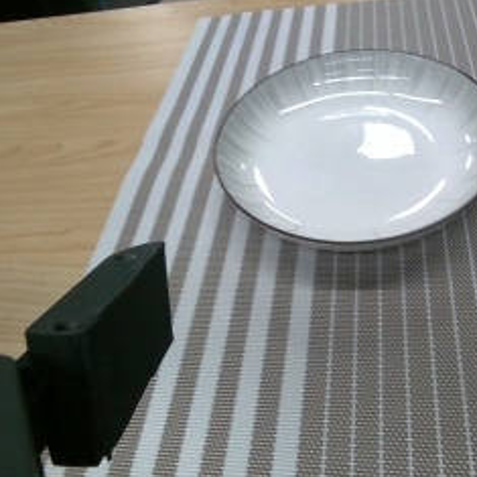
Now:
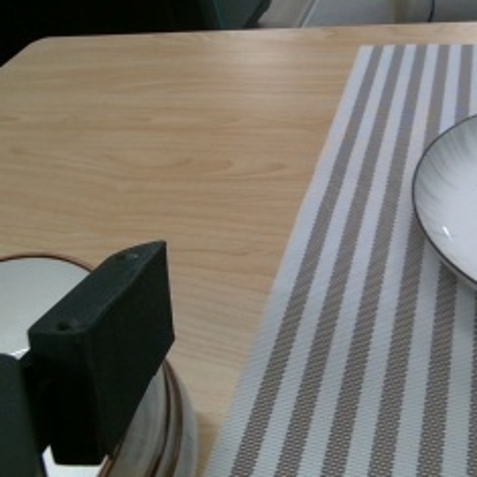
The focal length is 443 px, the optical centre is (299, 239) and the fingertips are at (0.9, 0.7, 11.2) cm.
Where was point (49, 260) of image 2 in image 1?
out of view
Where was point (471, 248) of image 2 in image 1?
[279, 195]
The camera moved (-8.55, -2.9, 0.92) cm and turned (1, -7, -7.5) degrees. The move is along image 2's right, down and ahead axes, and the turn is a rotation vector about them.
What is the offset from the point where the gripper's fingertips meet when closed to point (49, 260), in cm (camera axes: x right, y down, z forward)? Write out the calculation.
Match in image 1: out of view, so can't triangulate
Depth ≈ 17.5 cm
Right of the camera = (x − centre x) × depth / focal length = (49 − 299) × 17.5 / 443 = -9.9 cm
Down from the camera = (y − centre y) × depth / focal length = (260 − 239) × 17.5 / 443 = 0.8 cm
From the fingertips = (right, down, depth) − fingertips = (-9.9, 0.8, 17.5) − (0.9, 0.7, 11.2) = (-10.8, 0.1, 6.3) cm
Is that point where the fingertips would close? no
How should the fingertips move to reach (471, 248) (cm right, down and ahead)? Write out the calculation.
Match in image 1: (279, 195)
Lens distortion: small
With the camera's turn undone = (279, 195) rotated by (-1, 7, 7.5) degrees = (338, 204)
Disparity in x = 338 − 471 = -133 px
Pixels from centre = 338 − 299 = 39 px
Depth = (focal length × move right − pixels from centre × move ahead) / disparity = (443 × (-8.55) − 39 × 0.92) / (-133) = (-3787.65 − 35.88) / (-133) = -3823.53 / (-133) = 28.7 cm
Right of the camera = (x − centre x) × depth / focal length = (471 − 299) × 28.7 / 443 = 11.1 cm
Down from the camera = (y − centre y) × depth / focal length = (248 − 239) × 28.7 / 443 = 0.6 cm
From the fingertips = (right, down, depth) − fingertips = (11.1, 0.6, 28.7) − (0.9, 0.7, 11.2) = (10.2, -0.1, 17.5) cm
Is that point where the fingertips would close? no
